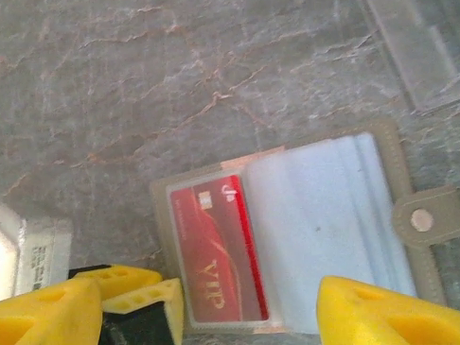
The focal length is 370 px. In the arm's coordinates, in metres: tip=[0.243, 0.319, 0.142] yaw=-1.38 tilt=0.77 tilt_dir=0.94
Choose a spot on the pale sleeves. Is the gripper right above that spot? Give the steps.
Pale sleeves: pixel (317, 215)
Where the gripper would land: (338, 236)
Error right in the picture ~ -0.010 m
Error up in the picture ~ 0.011 m
Picture right, in the arm's axes = (cos(yaw), sin(yaw)) = (cos(-1.38), sin(-1.38)) = (0.190, -0.982)
Picture up, in the arm's axes = (-sin(yaw), cos(yaw)) = (0.982, 0.190)
Move = error right * picture right + error up * picture up = -0.010 * (0.190, -0.982) + 0.011 * (0.982, 0.190) = (0.009, 0.012) m
Target = tip + move = (0.243, 0.319) + (0.009, 0.012) = (0.252, 0.331) m
Distance to move = sqrt(0.009**2 + 0.012**2) = 0.015 m
Lined up (within 0.02 m)? 0.015 < 0.02, so yes
